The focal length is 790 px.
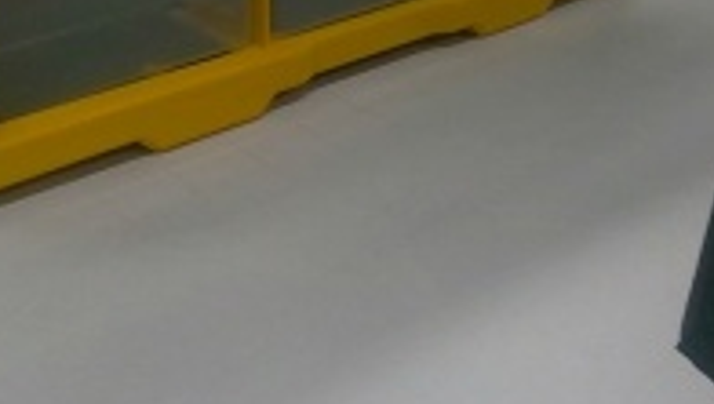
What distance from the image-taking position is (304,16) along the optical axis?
0.338 m

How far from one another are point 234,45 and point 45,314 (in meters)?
0.146

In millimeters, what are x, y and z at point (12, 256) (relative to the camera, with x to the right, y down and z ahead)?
(-108, 17, 236)

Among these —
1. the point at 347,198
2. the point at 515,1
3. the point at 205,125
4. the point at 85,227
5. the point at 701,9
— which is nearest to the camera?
the point at 85,227

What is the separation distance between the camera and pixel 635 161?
314 millimetres

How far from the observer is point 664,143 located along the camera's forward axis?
1.075ft

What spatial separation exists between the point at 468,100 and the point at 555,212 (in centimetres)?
9.3

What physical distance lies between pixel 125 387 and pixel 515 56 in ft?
0.900

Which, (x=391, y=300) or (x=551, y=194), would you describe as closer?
(x=391, y=300)

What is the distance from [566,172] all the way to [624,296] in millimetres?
74

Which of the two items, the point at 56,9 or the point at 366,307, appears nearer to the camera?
the point at 366,307

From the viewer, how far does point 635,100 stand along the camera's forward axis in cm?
36.3

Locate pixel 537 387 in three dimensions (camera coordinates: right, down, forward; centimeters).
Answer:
(4.5, 4.7, 20.4)

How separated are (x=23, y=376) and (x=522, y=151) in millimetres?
205

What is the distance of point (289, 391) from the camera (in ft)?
0.645

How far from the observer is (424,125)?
332 millimetres

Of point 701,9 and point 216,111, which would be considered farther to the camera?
point 701,9

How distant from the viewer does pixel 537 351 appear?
216 millimetres

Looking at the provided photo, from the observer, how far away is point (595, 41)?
421 mm

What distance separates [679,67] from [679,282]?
0.181 m

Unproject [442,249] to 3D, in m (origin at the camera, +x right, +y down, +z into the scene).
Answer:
(0.026, 0.015, 0.255)

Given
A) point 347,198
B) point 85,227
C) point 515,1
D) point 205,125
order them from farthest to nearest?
point 515,1
point 205,125
point 347,198
point 85,227

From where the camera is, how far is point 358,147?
31.3cm
